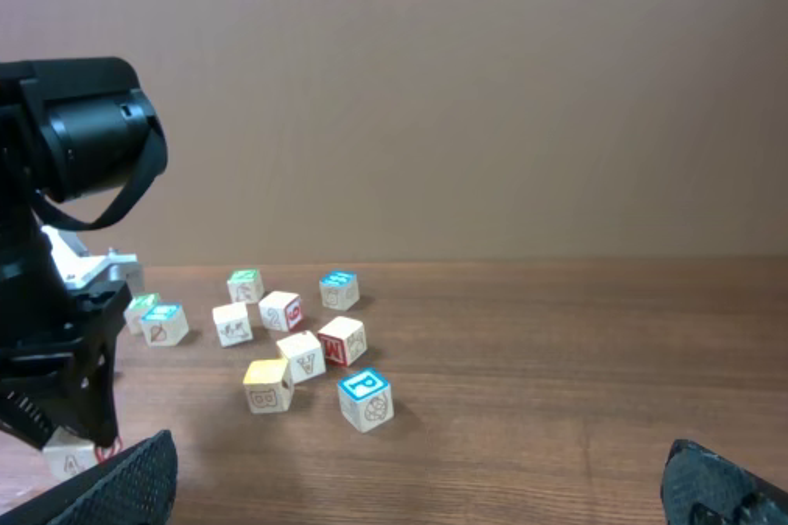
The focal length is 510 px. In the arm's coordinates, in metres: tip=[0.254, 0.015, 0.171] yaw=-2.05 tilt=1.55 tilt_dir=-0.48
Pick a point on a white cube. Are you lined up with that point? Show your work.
White cube: pixel (298, 348)
Spot straight below the gripper: below the picture
Error right in the picture ~ -0.114 m
Error up in the picture ~ 0.286 m
Picture right, in the arm's axes = (cos(yaw), sin(yaw)) = (cos(-2.05), sin(-2.05)) = (-0.461, -0.887)
Picture up, in the arm's axes = (-sin(yaw), cos(yaw)) = (0.887, -0.461)
Move = error right * picture right + error up * picture up = -0.114 * (-0.461, -0.887) + 0.286 * (0.887, -0.461) = (0.306, -0.031) m
Goal = tip + move = (0.254, 0.015) + (0.306, -0.031) = (0.560, -0.016) m
Length of the move = sqrt(0.306**2 + (-0.031)**2) = 0.308 m
Lined up (within 0.02 m)? 0.308 >= 0.02, so no
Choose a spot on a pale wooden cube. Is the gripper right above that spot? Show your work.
Pale wooden cube: pixel (267, 382)
Spot straight below the gripper: below the picture
Error right in the picture ~ -0.128 m
Error up in the picture ~ 0.241 m
Picture right, in the arm's axes = (cos(yaw), sin(yaw)) = (cos(-2.05), sin(-2.05)) = (-0.461, -0.887)
Picture up, in the arm's axes = (-sin(yaw), cos(yaw)) = (0.887, -0.461)
Move = error right * picture right + error up * picture up = -0.128 * (-0.461, -0.887) + 0.241 * (0.887, -0.461) = (0.273, 0.002) m
Goal = tip + move = (0.254, 0.015) + (0.273, 0.002) = (0.527, 0.017) m
Length of the move = sqrt(0.273**2 + 0.002**2) = 0.273 m
Lined up (within 0.02 m)? 0.273 >= 0.02, so no
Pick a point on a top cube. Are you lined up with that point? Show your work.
Top cube: pixel (340, 287)
Spot straight below the gripper: below the picture
Error right in the picture ~ -0.095 m
Error up in the picture ~ 0.402 m
Picture right, in the arm's axes = (cos(yaw), sin(yaw)) = (cos(-2.05), sin(-2.05)) = (-0.461, -0.887)
Picture up, in the arm's axes = (-sin(yaw), cos(yaw)) = (0.887, -0.461)
Move = error right * picture right + error up * picture up = -0.095 * (-0.461, -0.887) + 0.402 * (0.887, -0.461) = (0.400, -0.101) m
Goal = tip + move = (0.254, 0.015) + (0.400, -0.101) = (0.654, -0.086) m
Length of the move = sqrt(0.400**2 + (-0.101)**2) = 0.413 m
Lined up (within 0.02 m)? 0.413 >= 0.02, so no
